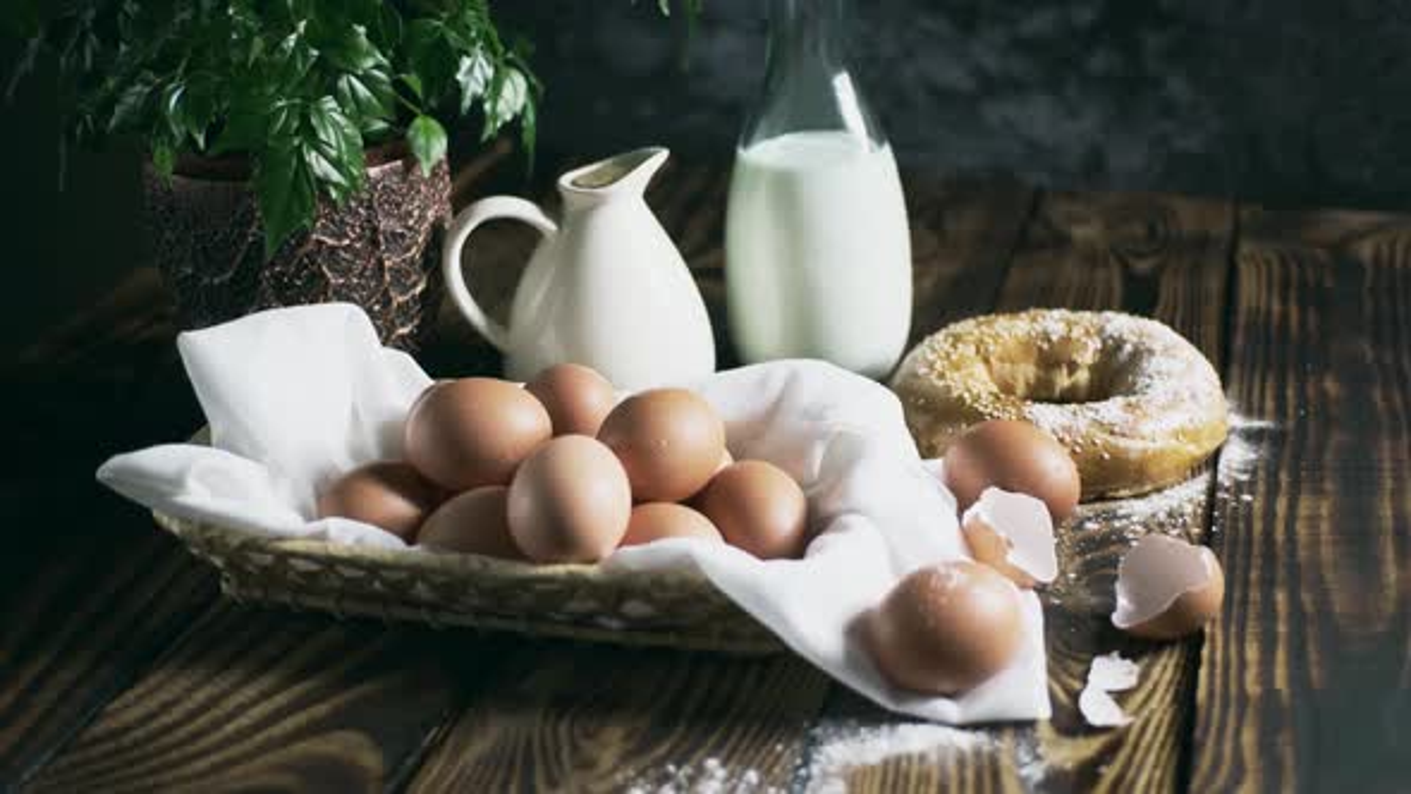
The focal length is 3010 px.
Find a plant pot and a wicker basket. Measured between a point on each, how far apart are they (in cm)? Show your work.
Plant pot: pixel (312, 259), depth ≈ 133.2 cm
Wicker basket: pixel (474, 589), depth ≈ 112.9 cm
Offset in the image plane ≈ 15.9 cm
Depth offset = 133.2 - 112.9 = 20.3 cm
Distance = sqrt(offset in the image plane^2 + depth offset^2) = sqrt(15.9^2 + 20.3^2) = 25.8 cm
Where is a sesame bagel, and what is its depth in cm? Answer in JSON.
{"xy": [1072, 393], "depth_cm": 138.0}
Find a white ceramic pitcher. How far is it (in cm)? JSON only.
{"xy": [594, 283], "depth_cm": 132.4}
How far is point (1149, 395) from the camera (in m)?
1.30
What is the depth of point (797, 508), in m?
1.16
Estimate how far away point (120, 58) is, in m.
1.25
